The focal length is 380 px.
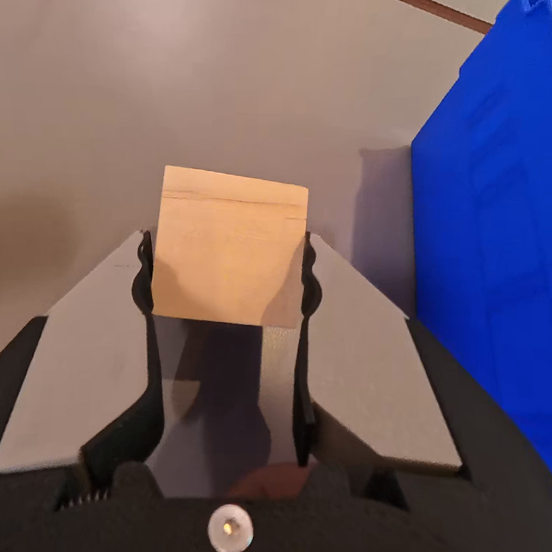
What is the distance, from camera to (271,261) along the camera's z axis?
0.426 feet

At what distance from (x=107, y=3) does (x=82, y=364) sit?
259mm

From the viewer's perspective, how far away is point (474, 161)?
0.606 feet

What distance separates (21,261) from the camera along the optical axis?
0.153 meters

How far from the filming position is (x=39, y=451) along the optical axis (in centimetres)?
5.8

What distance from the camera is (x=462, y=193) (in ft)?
0.618

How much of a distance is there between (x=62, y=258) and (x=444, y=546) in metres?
0.166

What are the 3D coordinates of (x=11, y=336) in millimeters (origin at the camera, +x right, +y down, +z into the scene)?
(-109, 25, 141)

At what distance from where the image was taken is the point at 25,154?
17.3 cm

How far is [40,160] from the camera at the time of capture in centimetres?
17.4

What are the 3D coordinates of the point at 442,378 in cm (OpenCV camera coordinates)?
(3.3, 2.1, 8.2)

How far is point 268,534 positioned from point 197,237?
9.1cm

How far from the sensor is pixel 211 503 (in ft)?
0.170

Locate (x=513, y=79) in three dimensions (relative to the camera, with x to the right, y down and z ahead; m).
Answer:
(0.096, -0.082, 0.170)

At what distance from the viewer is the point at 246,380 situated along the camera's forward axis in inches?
6.54
